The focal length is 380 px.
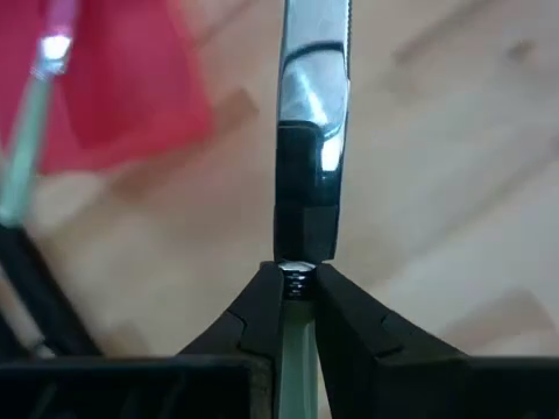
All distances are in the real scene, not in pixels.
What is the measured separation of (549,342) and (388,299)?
10.7 centimetres

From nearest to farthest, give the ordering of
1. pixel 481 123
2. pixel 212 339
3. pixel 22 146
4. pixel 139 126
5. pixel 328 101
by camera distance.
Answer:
pixel 212 339
pixel 328 101
pixel 22 146
pixel 481 123
pixel 139 126

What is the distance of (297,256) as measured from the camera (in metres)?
0.101

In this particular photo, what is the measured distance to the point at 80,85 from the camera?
0.281 meters

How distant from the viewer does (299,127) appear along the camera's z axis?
97mm

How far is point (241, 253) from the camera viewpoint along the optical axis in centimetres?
27.2

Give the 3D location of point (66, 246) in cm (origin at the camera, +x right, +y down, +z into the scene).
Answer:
(-16.5, 2.8, 28.3)

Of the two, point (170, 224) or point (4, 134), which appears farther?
point (170, 224)

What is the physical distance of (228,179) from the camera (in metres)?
0.272

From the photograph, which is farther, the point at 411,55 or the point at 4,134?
the point at 411,55

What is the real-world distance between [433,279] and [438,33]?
167mm

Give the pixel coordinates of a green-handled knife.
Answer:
(309,139)

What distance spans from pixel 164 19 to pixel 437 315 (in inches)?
11.33

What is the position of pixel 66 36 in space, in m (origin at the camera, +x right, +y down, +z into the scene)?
(-0.143, -0.116, 0.246)

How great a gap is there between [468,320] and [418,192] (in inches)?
3.66

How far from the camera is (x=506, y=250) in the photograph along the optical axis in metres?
0.256

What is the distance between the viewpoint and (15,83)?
0.789 ft

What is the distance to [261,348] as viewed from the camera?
6.0 cm
